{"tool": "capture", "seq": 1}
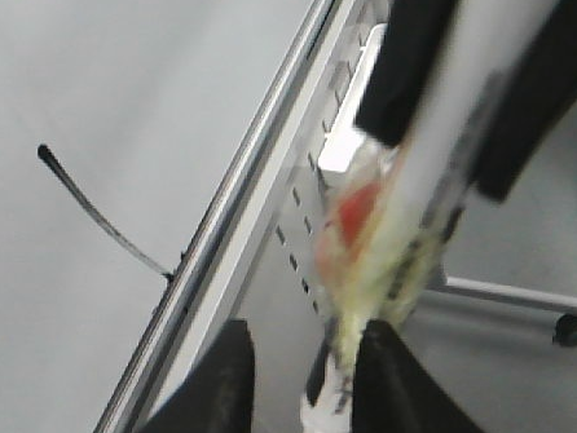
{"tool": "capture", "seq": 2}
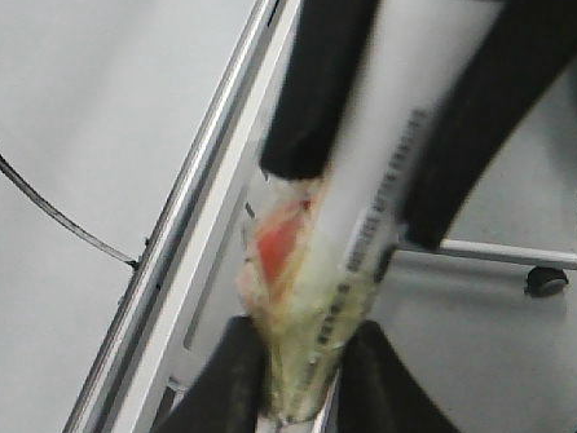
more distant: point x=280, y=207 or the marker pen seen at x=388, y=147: Point x=280, y=207.
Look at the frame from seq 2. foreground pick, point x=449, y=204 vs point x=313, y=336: Point x=449, y=204.
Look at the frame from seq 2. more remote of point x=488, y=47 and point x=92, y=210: Point x=92, y=210.
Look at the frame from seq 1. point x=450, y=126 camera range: 10.3 cm.
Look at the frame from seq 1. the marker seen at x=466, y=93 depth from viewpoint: 10.0 cm.
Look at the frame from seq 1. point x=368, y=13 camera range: 66.6 cm.
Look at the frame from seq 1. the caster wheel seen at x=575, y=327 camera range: 117.0 cm.
